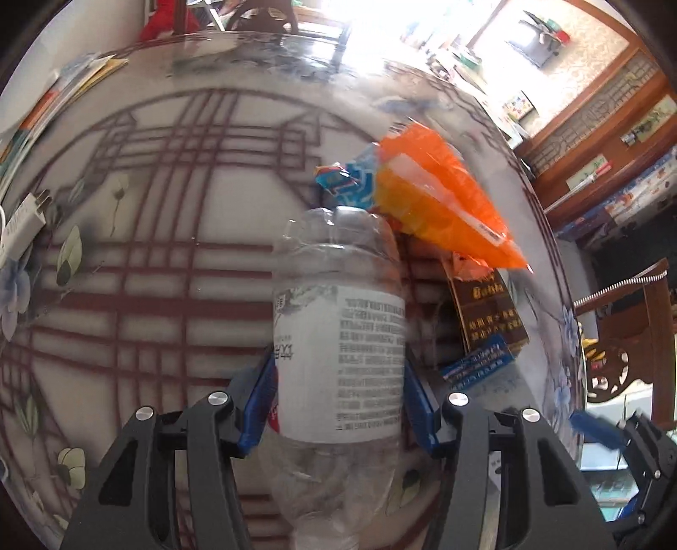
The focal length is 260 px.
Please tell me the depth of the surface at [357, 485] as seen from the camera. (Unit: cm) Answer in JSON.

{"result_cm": 7.3}

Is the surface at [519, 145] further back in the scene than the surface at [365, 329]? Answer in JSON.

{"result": true}

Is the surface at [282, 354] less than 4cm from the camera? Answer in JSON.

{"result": false}

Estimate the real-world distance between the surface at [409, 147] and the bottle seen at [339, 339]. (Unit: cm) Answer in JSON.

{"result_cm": 10.0}

